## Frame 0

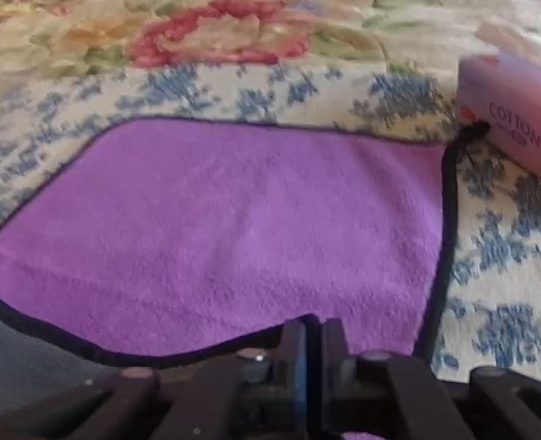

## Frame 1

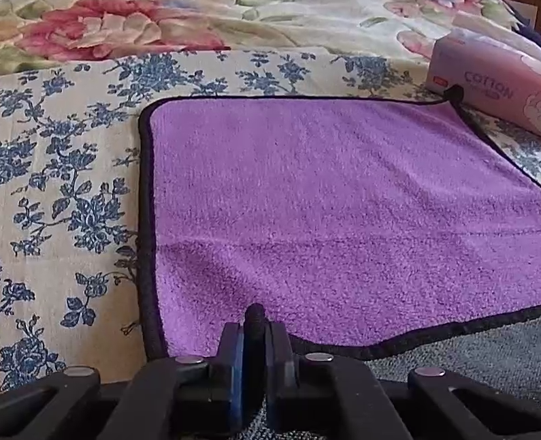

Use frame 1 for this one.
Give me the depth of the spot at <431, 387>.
I'd estimate 87 mm.
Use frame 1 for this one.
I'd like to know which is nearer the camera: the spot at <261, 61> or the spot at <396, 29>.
The spot at <261, 61> is the nearer one.
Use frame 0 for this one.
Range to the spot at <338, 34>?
That's 605 mm.
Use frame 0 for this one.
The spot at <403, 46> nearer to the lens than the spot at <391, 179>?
No
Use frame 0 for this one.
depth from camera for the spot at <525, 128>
Depth: 306 mm.
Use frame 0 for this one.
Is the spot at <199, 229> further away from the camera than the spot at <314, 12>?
No
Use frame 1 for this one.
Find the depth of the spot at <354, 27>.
Somewhere near 671 mm.
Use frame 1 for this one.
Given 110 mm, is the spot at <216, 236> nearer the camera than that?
No
